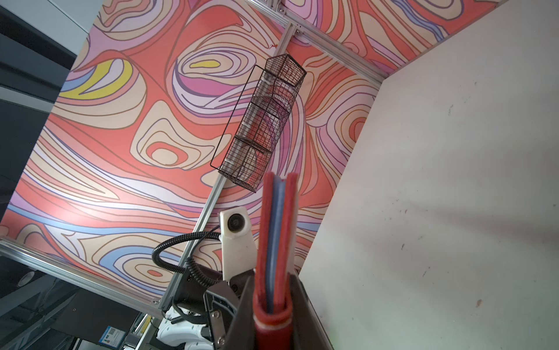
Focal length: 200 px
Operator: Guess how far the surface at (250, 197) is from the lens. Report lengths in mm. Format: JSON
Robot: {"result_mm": 696}
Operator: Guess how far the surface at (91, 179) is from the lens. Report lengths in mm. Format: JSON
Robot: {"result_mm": 639}
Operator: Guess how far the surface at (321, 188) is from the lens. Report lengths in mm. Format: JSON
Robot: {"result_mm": 722}
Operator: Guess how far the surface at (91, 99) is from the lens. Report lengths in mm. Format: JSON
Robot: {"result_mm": 632}
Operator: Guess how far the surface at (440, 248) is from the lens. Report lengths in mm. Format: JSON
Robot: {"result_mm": 287}
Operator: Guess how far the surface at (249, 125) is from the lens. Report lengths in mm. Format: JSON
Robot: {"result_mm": 662}
